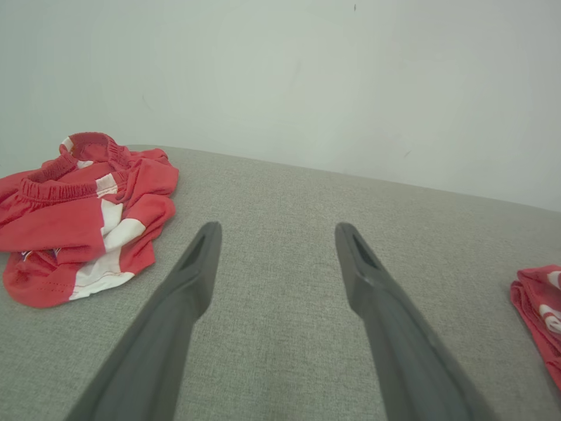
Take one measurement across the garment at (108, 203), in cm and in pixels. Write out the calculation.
Physical span ≈ 17.5 cm
Opposite edges: (4, 251), (178, 172)
Span in pixels = √((178 - 4)² + (251 - 172)²) = 191 px
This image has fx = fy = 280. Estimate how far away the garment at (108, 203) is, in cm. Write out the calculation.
Distance = focal length · physical span / span in pixels = 280 · 17.5 / 191 = 25.7 cm
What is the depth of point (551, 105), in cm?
52.3
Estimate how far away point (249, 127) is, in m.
0.608
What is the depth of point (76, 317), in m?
0.194
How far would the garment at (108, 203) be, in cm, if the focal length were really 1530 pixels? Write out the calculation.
Distance = focal length · physical span / span in pixels = 1530 · 17.5 / 191 = 140.2 cm
